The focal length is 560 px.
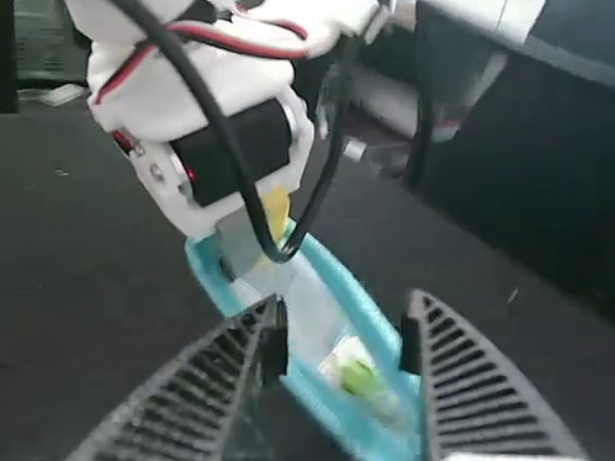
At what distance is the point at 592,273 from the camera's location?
0.711 meters

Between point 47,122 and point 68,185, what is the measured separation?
0.387 feet

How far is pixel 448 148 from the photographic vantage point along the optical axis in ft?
2.717

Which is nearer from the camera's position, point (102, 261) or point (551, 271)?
point (102, 261)

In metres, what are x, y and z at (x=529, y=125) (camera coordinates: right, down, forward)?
(0.287, -0.136, 0.709)

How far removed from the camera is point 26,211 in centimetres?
43.3

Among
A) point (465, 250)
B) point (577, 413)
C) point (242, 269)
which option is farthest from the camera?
point (465, 250)

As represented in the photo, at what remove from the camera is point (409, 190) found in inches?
22.53

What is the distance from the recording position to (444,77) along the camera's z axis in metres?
0.793

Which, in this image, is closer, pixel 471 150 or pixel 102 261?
pixel 102 261

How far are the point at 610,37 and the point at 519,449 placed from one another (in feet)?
2.456

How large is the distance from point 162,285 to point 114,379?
8.2cm

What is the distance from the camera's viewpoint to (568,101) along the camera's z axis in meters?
0.659

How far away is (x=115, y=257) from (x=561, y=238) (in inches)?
22.20

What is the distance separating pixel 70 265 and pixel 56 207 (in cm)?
7.2

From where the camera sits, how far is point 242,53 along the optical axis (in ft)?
0.440

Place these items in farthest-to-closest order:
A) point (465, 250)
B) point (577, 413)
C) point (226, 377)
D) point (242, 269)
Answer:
point (465, 250)
point (577, 413)
point (242, 269)
point (226, 377)

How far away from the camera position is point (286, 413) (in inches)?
12.79

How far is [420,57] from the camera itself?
81.4 centimetres

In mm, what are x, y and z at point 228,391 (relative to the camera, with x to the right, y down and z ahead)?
(-13, 27, 95)

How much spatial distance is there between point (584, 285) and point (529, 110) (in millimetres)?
241

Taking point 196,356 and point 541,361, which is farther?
point 541,361

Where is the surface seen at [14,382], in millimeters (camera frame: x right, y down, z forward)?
(-157, 81, 312)
